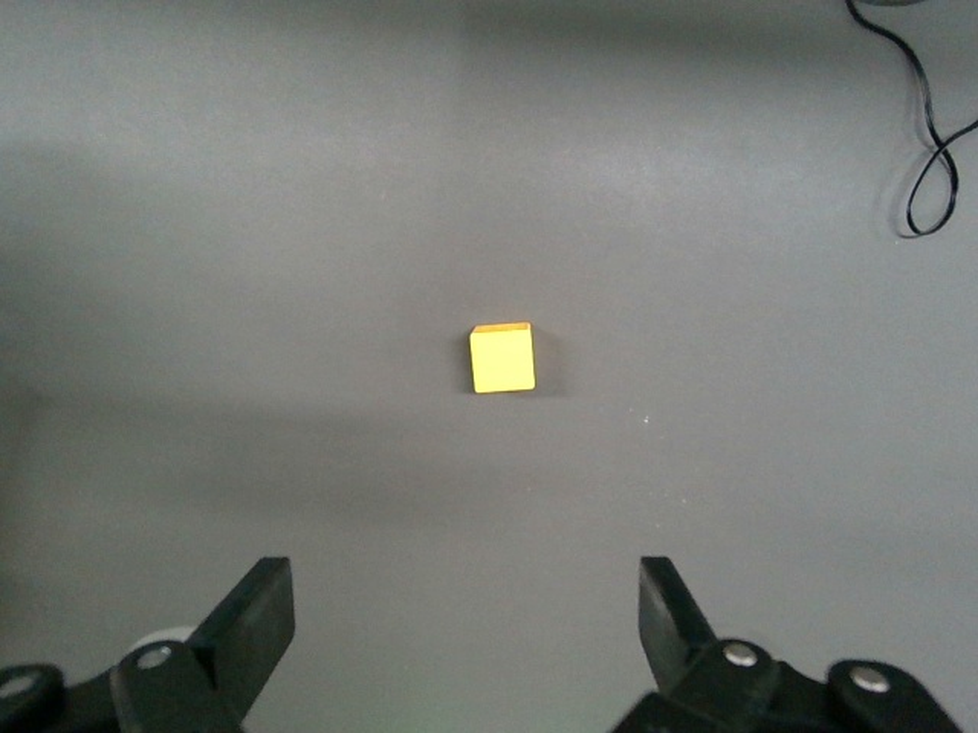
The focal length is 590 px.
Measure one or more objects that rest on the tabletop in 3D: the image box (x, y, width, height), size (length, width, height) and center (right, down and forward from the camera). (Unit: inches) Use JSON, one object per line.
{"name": "yellow cube", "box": [471, 322, 64, 72], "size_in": [2.1, 2.0, 2.0], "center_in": [0.5, -0.4, 20.2]}

